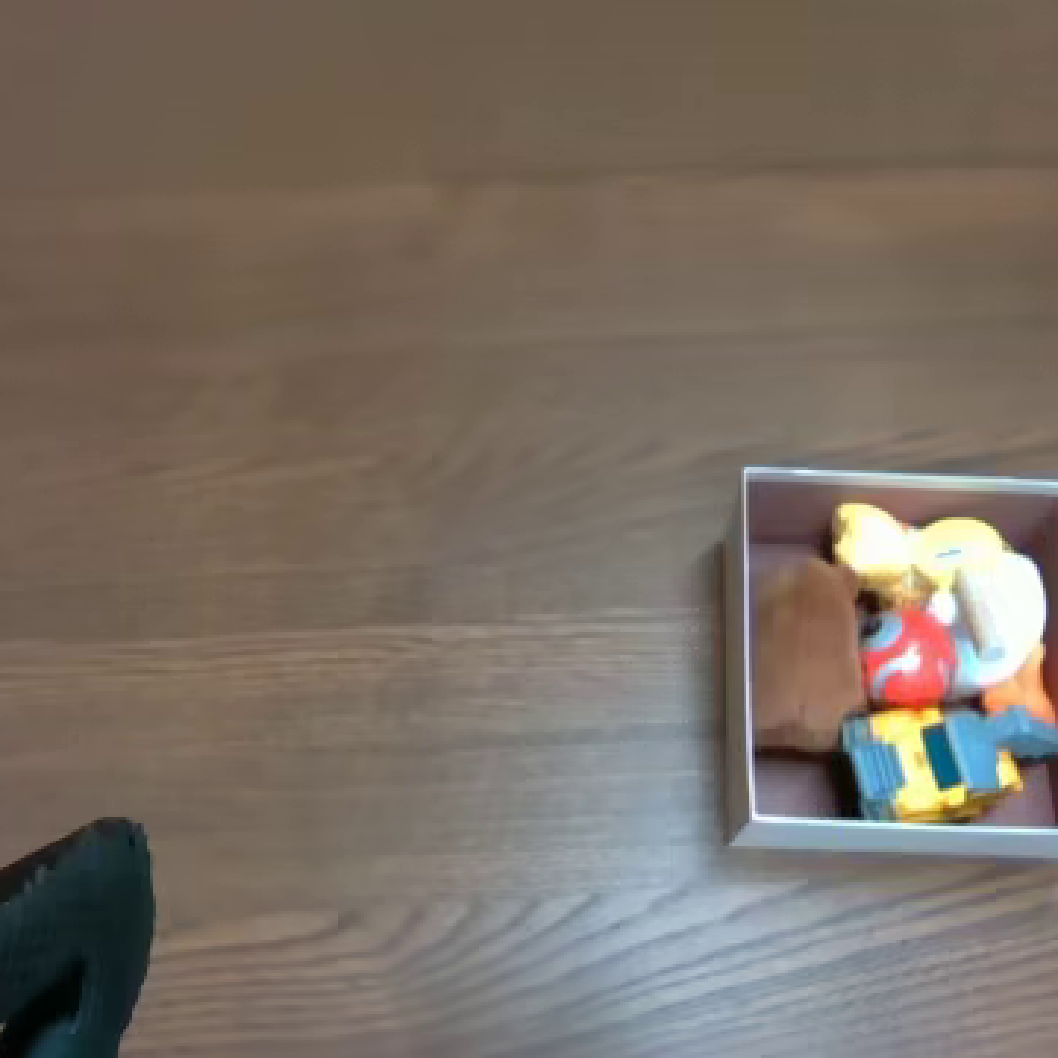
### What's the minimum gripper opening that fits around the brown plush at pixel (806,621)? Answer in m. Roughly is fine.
0.06 meters

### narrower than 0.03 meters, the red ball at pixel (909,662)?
No

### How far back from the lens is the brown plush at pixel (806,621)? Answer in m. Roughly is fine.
0.50 meters

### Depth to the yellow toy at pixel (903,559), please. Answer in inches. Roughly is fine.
21 inches

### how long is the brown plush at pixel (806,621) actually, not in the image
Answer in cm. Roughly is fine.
10 centimeters

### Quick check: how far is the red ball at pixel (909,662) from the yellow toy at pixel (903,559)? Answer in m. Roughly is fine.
0.07 meters

